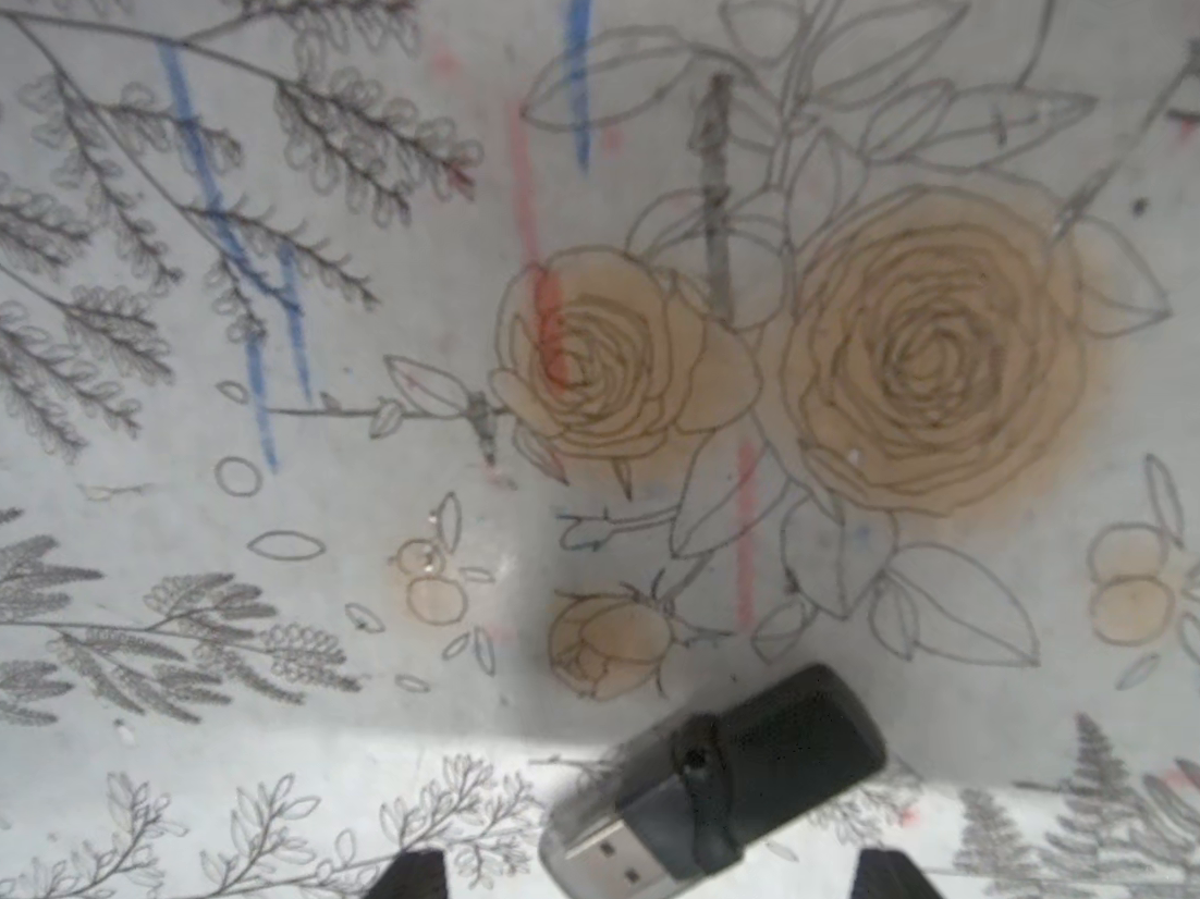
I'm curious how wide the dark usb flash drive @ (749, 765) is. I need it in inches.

Approx. 0.8 inches

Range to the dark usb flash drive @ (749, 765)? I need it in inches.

Approx. 4.1 inches

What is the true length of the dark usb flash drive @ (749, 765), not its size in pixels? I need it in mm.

Approx. 54 millimetres

